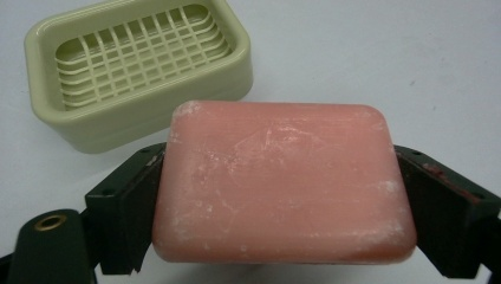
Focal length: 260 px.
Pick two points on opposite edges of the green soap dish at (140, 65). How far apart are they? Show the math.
True size ≈ 12.1 cm
Opposite edges: (30, 98), (248, 34)
Size in the image = √((248 - 30)² + (98 - 34)²) = 227 px
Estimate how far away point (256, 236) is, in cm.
6.8
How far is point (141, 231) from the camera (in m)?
0.070
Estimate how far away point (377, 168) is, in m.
0.076
